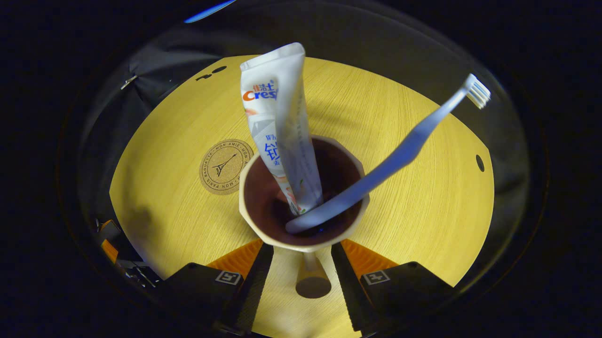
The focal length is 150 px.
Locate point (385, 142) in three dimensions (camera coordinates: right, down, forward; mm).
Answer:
(126, -51, 197)

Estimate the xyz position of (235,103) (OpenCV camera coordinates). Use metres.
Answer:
(-0.127, -0.153, 0.245)

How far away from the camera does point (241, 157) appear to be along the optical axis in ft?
0.651

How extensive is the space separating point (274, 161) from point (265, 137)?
0.016m

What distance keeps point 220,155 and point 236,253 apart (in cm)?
16.2

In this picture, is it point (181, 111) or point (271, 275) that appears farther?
point (181, 111)

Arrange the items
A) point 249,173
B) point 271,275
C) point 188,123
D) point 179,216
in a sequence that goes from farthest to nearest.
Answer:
point 188,123
point 179,216
point 271,275
point 249,173

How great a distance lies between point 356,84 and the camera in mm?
254

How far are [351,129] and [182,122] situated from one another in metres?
0.346

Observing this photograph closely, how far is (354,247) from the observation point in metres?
0.112

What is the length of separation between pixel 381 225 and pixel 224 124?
0.295 m

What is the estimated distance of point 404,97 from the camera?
0.794 feet

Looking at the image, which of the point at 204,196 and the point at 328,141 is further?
the point at 204,196

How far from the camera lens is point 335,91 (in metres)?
0.244

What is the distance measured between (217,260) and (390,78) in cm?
49.1

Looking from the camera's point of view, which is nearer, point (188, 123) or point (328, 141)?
point (328, 141)

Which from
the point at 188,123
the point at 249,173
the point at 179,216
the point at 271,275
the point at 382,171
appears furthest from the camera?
the point at 188,123

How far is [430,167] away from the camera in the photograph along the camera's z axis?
0.179 metres

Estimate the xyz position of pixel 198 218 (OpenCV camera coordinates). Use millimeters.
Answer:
(-144, 73, 167)

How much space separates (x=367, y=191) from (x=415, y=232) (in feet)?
0.532

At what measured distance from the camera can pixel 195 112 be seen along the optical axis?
24.8 cm

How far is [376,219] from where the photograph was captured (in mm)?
158

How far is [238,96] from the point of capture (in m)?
0.253
